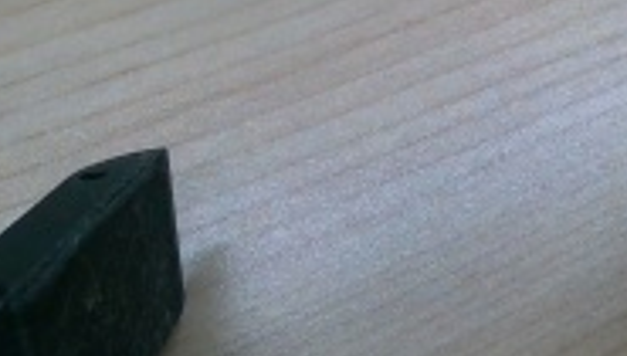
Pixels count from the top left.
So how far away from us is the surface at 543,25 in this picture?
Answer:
That's 0.12 m.
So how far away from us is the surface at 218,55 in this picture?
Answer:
It's 0.13 m away.
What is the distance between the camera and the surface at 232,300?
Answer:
About 0.11 m from the camera.
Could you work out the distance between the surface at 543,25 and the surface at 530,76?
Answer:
Looks like 0.01 m.
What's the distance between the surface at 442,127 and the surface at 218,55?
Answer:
~0.04 m
